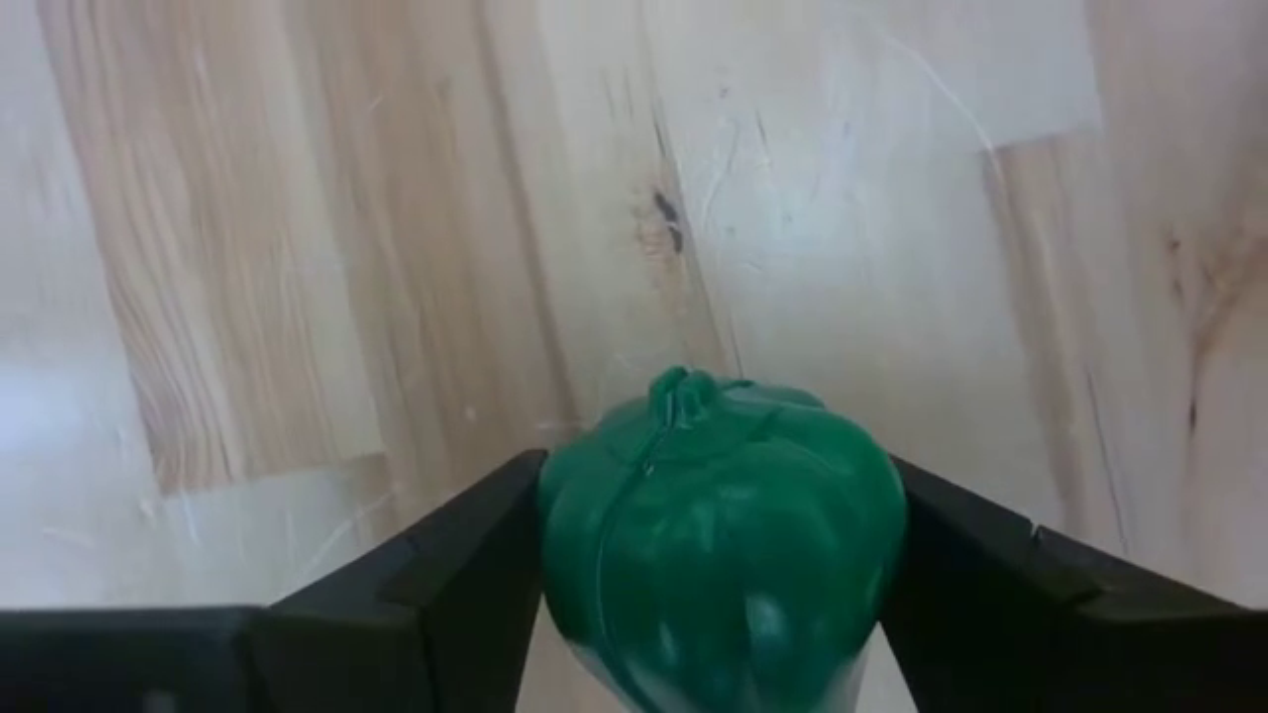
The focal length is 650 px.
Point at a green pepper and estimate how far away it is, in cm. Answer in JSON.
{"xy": [724, 508], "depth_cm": 7.1}
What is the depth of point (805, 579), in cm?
6.9
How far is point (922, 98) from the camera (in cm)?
10.3
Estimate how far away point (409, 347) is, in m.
0.111
